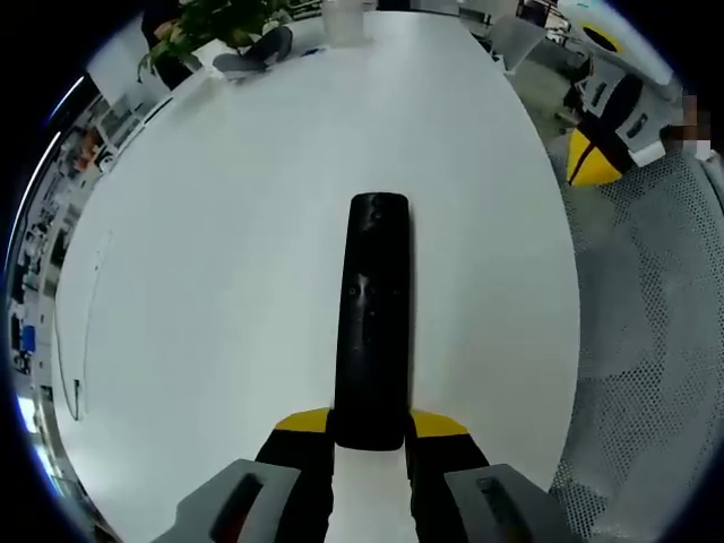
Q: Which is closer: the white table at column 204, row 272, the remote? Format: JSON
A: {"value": "remote"}
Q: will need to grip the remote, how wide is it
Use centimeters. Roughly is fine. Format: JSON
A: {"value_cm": 4}
